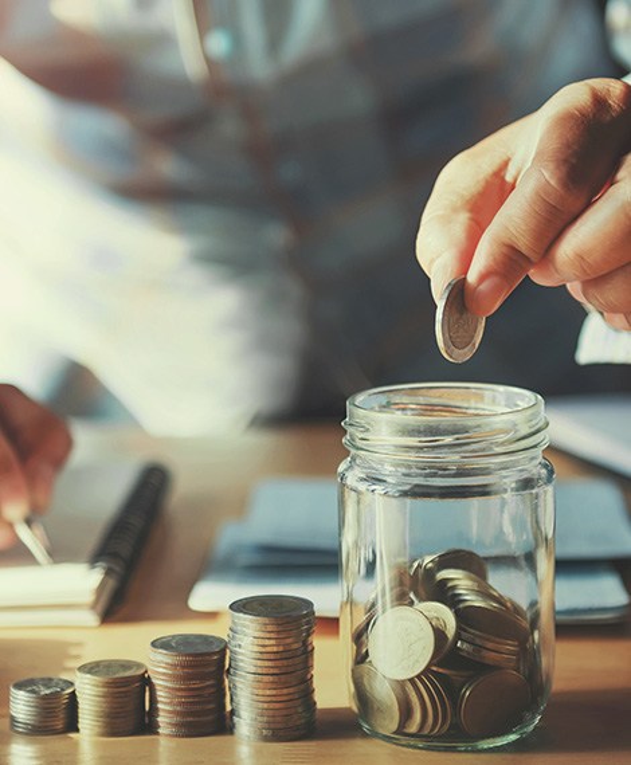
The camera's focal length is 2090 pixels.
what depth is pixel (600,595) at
Close to 74.3 centimeters.
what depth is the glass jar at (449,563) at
Close to 62.0 centimeters.
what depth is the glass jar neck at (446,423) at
Close to 61.1 centimeters.
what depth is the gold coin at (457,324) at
Close to 66.4 centimeters.
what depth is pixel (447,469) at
Close to 62.2 centimeters.
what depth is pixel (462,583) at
Close to 61.4 centimeters.
